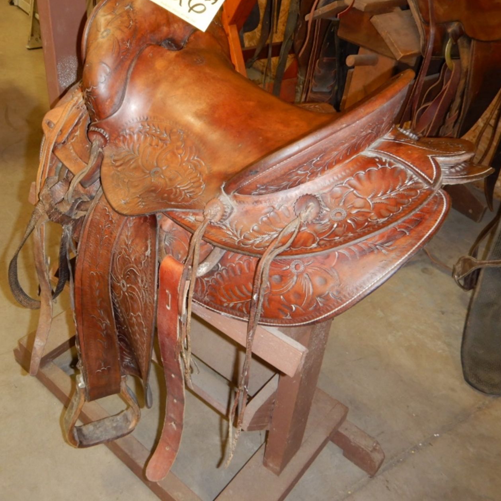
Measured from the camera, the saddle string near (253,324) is 81.3cm away.
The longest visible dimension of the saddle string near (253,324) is 32.5cm.
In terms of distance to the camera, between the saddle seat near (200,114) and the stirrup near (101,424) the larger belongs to the stirrup.
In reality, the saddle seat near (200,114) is 24.2cm wide.
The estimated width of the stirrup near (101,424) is 12.2cm.
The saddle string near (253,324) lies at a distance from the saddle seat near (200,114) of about 28.2cm.
